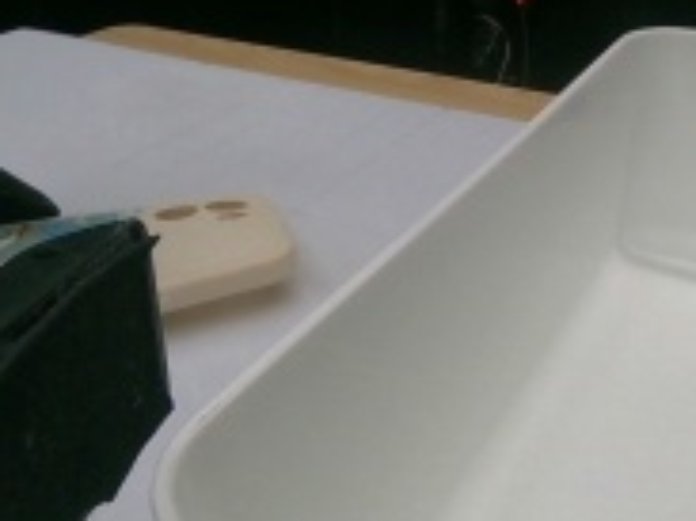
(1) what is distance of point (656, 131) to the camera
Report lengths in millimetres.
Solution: 325 millimetres
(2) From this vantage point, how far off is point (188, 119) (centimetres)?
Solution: 52 centimetres
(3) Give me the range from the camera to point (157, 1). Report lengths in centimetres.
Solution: 171 centimetres
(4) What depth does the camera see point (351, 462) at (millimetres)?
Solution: 188 millimetres
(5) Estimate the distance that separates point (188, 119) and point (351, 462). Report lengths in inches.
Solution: 15 inches
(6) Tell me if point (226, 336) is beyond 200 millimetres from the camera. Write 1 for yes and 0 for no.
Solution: 1
